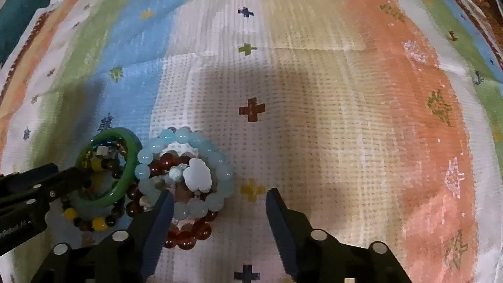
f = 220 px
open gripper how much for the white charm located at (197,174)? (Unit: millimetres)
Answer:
17
